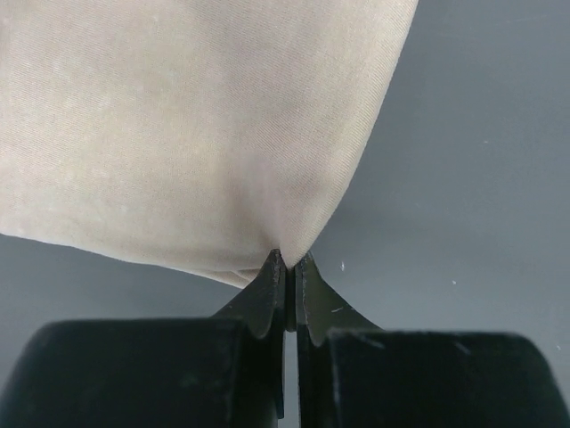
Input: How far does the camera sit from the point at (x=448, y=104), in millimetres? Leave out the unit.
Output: 139
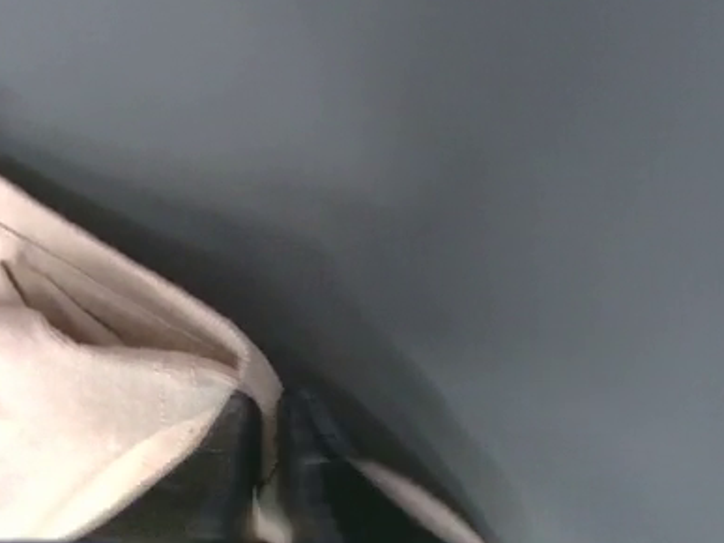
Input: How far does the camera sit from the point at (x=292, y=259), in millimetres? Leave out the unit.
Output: 158
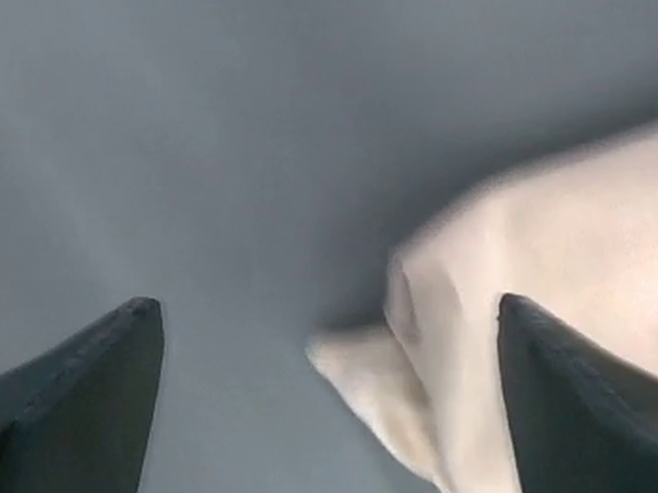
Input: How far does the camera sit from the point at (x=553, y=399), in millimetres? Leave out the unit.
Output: 113
